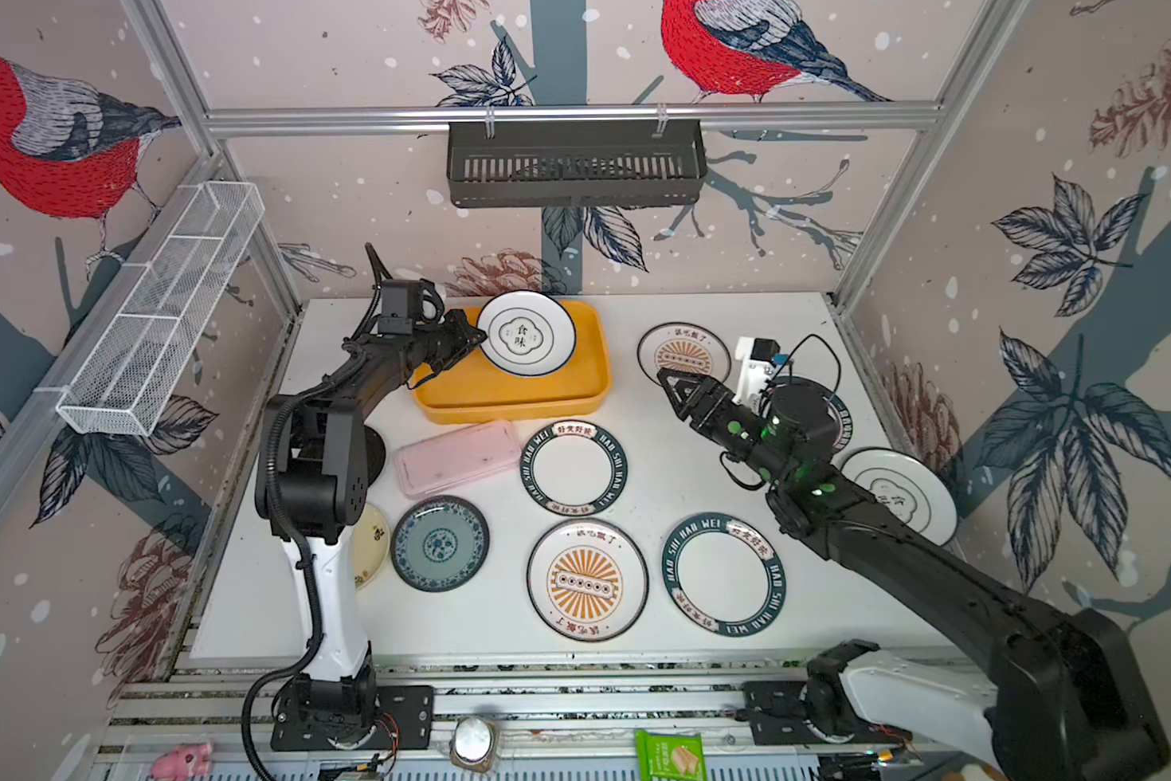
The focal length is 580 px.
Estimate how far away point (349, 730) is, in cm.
68.5
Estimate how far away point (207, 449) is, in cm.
96.7
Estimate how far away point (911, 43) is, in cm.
88.0
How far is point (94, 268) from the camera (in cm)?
74.5
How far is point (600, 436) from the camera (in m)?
1.004
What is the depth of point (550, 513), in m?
0.913
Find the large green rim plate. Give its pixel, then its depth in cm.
(724, 574), 85.6 cm
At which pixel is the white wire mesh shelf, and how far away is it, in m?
(122, 391), 0.703 m
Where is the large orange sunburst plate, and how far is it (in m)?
(588, 582), 0.852 m
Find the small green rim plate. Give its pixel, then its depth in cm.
(571, 467), 97.4 cm
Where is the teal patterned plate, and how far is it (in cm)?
(439, 543), 89.3 cm
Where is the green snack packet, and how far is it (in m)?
(675, 758), 0.701 m
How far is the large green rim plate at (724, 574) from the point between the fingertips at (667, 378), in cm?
31.4
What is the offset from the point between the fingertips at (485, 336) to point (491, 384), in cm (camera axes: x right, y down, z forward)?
1.4, 8.1, -3.7
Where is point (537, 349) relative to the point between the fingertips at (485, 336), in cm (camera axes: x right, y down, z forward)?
9.0, 2.2, 0.6
